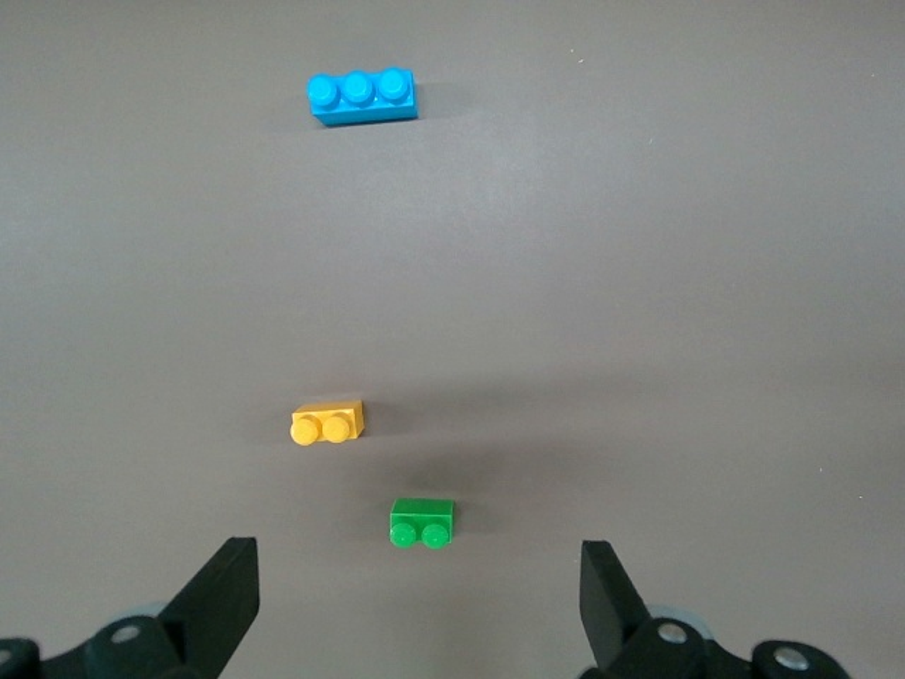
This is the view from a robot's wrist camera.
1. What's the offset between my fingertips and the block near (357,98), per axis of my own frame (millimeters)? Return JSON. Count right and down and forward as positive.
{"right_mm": -79, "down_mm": -253, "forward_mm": 346}
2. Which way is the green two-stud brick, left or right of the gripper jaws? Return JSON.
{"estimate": "left"}
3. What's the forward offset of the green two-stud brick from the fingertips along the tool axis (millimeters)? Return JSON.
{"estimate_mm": 374}
